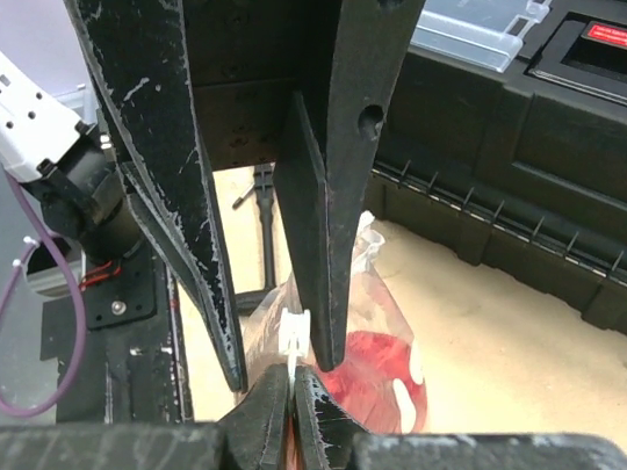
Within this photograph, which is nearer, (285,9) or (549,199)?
(285,9)

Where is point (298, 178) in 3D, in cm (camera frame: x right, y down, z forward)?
(-0.5, -1.7, 15.3)

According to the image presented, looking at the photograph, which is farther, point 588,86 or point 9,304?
point 9,304

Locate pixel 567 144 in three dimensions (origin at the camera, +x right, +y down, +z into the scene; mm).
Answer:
(163, -58, 328)

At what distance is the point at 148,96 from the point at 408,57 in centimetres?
29.0

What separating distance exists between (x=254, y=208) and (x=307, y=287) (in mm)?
405

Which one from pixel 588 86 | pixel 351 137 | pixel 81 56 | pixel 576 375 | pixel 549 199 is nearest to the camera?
pixel 351 137

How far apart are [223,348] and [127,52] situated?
8.2cm

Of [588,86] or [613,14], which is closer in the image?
[588,86]

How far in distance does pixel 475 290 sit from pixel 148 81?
421mm

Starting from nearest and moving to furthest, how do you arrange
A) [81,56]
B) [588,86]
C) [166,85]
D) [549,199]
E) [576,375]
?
1. [166,85]
2. [588,86]
3. [549,199]
4. [576,375]
5. [81,56]

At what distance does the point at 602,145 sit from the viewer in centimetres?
31.5

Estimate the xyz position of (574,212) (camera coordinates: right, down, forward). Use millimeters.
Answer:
(181, -15, 355)

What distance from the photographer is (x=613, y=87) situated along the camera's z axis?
12.55 inches

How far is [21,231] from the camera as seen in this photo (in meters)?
0.565

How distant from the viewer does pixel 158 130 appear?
0.374ft

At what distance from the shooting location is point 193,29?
0.400ft

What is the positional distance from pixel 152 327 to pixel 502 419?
32.3 centimetres

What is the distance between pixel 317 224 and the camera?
0.463 ft

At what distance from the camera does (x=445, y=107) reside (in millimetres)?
369

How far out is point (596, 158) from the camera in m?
0.323

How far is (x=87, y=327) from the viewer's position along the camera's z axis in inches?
18.92

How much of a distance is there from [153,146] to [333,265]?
5.9 cm
